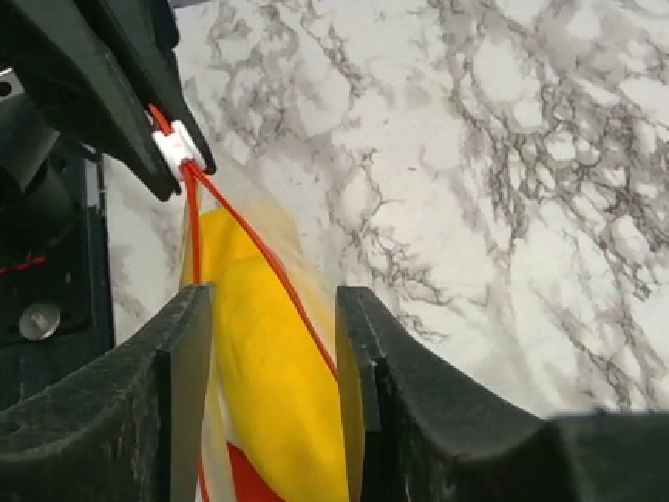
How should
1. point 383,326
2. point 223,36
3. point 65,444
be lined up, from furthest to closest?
point 223,36 > point 383,326 > point 65,444

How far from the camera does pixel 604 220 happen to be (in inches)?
19.17

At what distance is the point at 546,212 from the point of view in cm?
49.5

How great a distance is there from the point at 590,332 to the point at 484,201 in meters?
0.121

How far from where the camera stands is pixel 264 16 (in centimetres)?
64.0

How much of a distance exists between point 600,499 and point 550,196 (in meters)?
0.494

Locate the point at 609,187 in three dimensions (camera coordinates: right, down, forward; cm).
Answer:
(20.3, -4.8, 50.3)

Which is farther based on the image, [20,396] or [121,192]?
[121,192]

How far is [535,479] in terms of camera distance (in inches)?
1.55

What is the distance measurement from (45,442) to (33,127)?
1.301ft

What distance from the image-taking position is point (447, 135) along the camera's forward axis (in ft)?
1.775

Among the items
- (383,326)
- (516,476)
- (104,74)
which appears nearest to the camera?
(516,476)

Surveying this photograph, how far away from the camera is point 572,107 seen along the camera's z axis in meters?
0.549

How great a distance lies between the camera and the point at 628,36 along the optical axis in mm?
590

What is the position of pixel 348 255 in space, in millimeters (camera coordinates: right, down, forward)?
(9, 3, 485)

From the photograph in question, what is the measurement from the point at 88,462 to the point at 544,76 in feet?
1.876

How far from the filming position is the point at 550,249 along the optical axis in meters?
0.477

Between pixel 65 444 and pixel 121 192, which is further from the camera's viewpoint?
pixel 121 192

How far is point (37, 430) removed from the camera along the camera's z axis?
0.071 meters

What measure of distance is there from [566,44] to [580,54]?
17 mm

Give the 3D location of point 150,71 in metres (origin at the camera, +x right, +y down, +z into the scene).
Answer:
(-0.053, -0.051, 0.187)

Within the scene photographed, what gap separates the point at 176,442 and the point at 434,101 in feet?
1.628

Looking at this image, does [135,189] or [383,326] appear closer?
[383,326]
